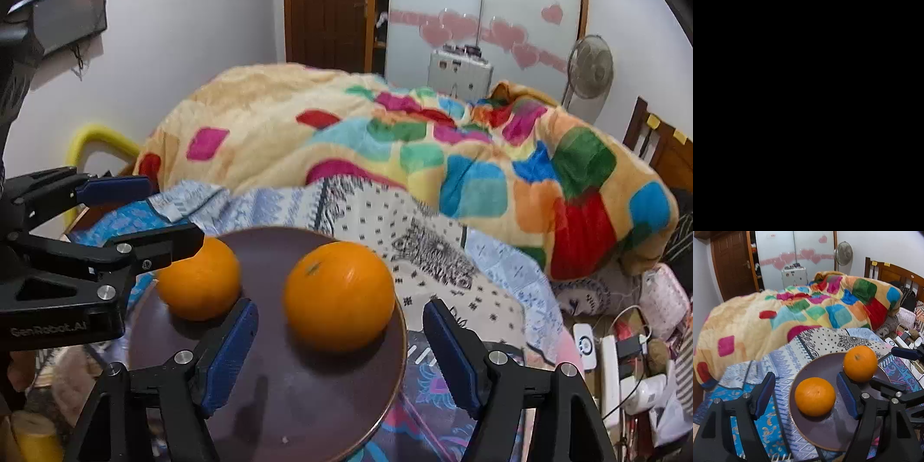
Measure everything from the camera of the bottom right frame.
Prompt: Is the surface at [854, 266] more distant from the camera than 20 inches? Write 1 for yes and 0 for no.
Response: 1

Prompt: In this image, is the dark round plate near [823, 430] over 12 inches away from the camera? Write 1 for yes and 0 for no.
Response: 0

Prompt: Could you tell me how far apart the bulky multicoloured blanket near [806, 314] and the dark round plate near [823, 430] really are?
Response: approx. 16.9 inches

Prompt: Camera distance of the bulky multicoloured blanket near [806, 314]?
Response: approx. 18.3 inches

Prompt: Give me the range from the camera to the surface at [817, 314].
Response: approx. 18.0 inches

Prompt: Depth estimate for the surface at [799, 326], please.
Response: approx. 13.9 inches

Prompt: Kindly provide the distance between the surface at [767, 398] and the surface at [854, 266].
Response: approx. 78.3 inches

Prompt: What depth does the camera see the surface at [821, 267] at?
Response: approx. 63.0 inches

